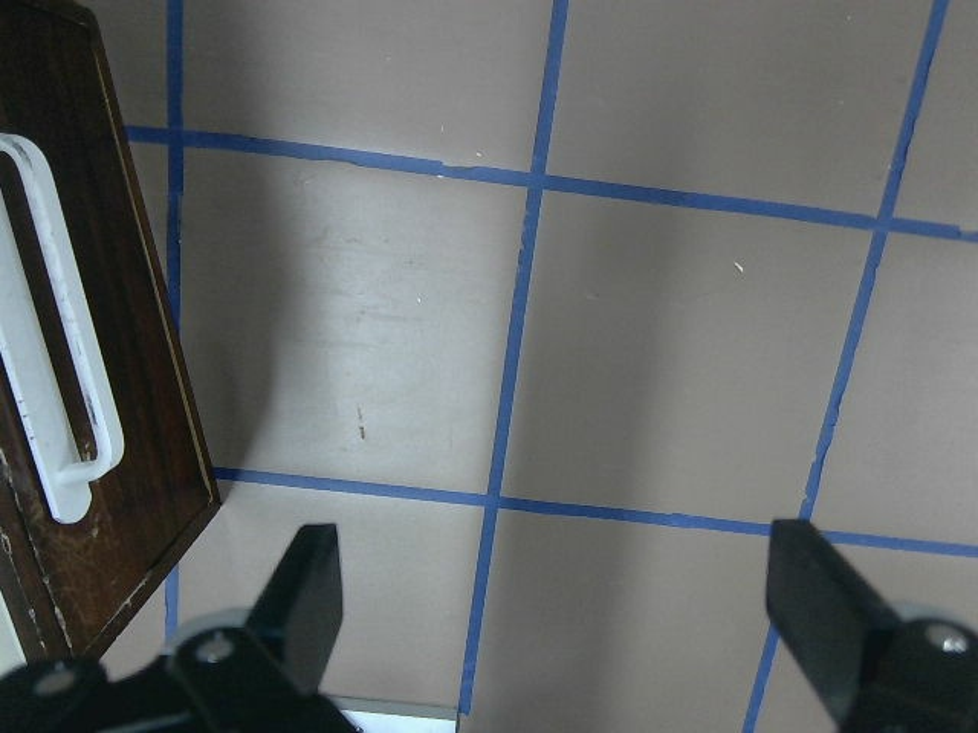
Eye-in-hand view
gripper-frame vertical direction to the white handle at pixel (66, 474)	Down
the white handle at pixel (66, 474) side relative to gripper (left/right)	Left
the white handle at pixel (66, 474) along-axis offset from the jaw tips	16.5 cm
